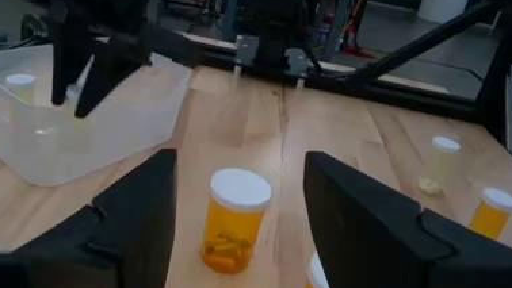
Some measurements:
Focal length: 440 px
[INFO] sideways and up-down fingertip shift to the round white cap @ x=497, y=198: Right: 247 millimetres and down: 159 millimetres.
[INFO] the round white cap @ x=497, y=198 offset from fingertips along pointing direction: 238 millimetres.
